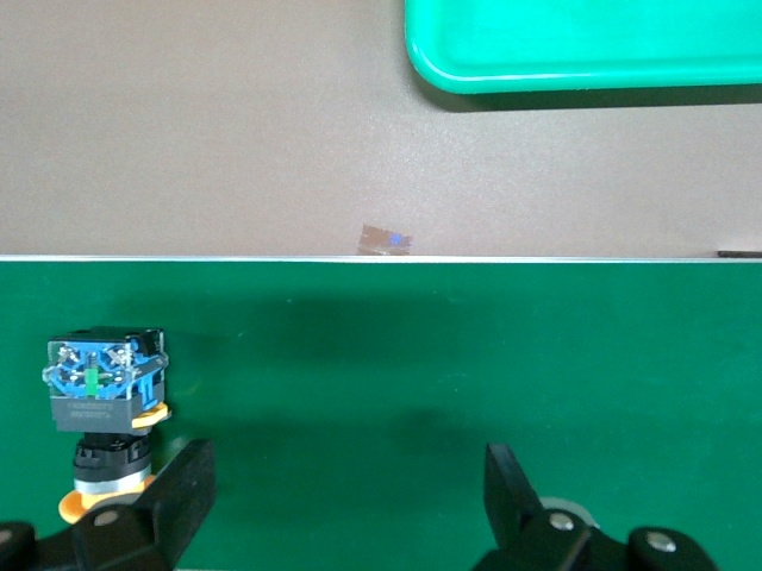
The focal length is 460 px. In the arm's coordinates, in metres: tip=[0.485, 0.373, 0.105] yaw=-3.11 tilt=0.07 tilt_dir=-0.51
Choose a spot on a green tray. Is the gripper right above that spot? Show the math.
Green tray: pixel (472, 46)
Where the gripper would land: (364, 414)
Gap right in the image ≈ 0.057 m
Gap up in the image ≈ 0.183 m
Image right, in the arm's axes = (cos(yaw), sin(yaw)) = (cos(-3.11), sin(-3.11)) = (-1.000, -0.032)
Image up, in the arm's axes = (-sin(yaw), cos(yaw)) = (0.032, -1.000)
Move = gap right × image right + gap up × image up = 0.057 × (-1.000, -0.032) + 0.183 × (0.032, -1.000) = (-0.051, -0.185) m
Target = tip + move = (0.485, 0.373) + (-0.051, -0.185) = (0.434, 0.188) m
Length of the move = √((-0.051)² + (-0.185)²) = 0.192 m
Lined up (within 0.02 m)? 0.192 ≥ 0.02, so no
